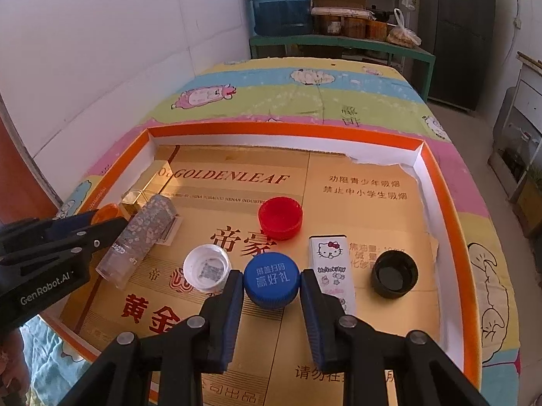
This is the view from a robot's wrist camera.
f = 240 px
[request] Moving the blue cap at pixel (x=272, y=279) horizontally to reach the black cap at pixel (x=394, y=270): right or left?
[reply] right
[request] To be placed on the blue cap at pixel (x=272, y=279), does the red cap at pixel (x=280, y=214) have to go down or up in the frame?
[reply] down
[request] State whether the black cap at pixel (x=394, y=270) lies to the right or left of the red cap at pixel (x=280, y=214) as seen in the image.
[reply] right
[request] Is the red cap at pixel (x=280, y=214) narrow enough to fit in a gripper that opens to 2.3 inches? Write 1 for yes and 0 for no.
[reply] 1
